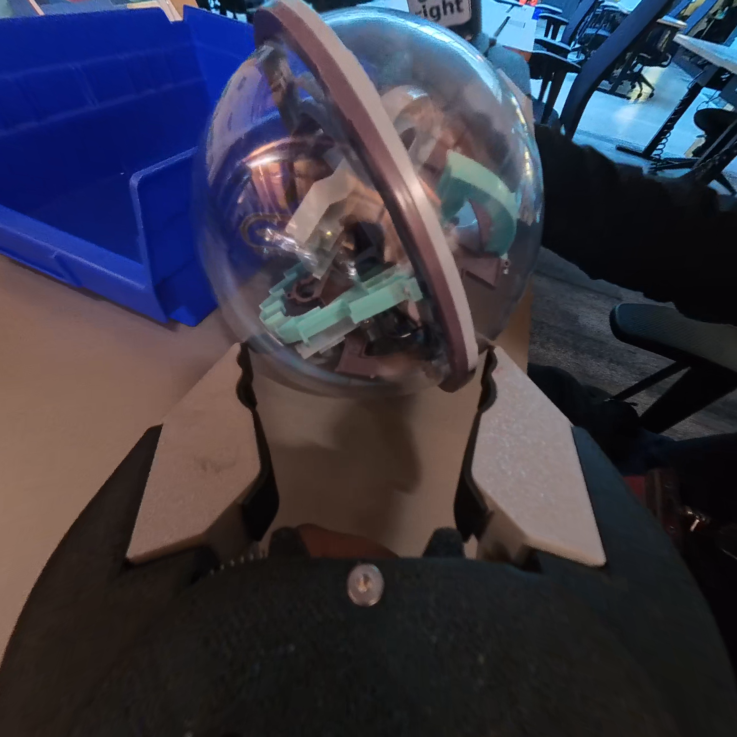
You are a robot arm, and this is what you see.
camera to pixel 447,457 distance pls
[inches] 7.2 inches
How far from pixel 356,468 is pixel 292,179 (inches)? 5.5 inches
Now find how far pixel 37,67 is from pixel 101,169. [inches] 2.7 inches
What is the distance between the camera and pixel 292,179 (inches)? 3.6 inches
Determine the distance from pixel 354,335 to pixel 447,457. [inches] 4.5 inches
